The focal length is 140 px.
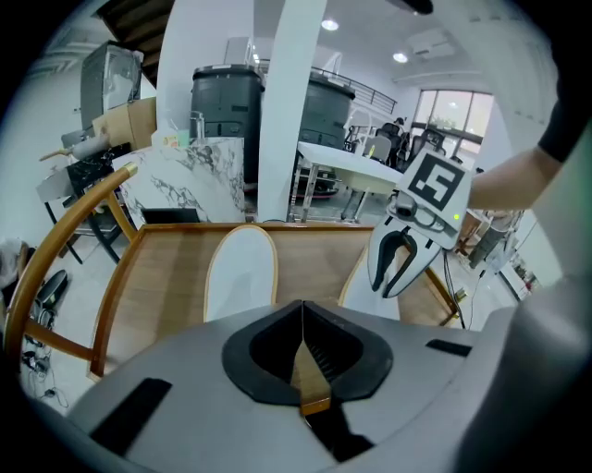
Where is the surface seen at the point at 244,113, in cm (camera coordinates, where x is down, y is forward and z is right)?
(-86.4, 77.3, -39.4)

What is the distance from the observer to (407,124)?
391.5cm

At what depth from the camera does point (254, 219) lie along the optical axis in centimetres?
101.0

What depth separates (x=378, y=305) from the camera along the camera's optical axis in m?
0.184

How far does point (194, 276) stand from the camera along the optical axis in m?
0.180

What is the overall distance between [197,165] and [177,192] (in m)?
0.132

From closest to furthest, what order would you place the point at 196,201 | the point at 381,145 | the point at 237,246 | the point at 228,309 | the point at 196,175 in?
1. the point at 228,309
2. the point at 237,246
3. the point at 196,175
4. the point at 196,201
5. the point at 381,145

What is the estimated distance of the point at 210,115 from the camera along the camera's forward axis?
0.718 metres

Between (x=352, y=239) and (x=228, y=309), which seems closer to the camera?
(x=228, y=309)

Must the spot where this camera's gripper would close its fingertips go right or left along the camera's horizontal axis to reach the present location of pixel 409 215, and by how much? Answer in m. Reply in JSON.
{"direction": "right", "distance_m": 0.131}

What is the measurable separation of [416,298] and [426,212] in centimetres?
18.3

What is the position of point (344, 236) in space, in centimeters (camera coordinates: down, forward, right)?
(0.8, 31.2, 10.3)

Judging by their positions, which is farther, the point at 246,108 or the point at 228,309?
the point at 246,108

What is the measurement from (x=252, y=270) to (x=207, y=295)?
0.246 ft

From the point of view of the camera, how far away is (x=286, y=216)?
1021mm

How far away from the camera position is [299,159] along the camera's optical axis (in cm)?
92.0

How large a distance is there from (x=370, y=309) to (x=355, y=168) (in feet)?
2.030

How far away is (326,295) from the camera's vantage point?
0.203 meters

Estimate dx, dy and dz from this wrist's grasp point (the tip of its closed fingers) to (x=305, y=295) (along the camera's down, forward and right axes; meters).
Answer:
(0.039, 0.088, 0.001)

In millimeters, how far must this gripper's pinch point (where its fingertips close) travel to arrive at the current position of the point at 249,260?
137

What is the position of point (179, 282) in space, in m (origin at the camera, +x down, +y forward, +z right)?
(0.074, 0.167, -0.182)

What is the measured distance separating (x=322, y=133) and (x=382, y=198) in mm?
1509

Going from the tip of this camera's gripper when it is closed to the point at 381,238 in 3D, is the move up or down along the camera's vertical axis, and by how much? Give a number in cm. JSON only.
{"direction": "up", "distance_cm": 4.6}

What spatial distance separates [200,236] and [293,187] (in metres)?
0.888

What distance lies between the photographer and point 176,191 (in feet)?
1.215

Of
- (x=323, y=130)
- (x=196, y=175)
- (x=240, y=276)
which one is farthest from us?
(x=323, y=130)

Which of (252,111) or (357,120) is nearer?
(252,111)
